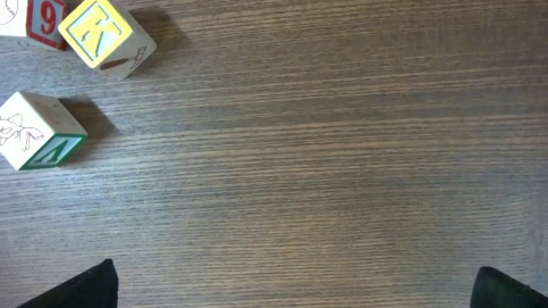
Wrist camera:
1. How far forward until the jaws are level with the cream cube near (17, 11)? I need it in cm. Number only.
13.0
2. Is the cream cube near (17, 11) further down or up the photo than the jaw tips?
up
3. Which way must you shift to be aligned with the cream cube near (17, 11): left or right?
left
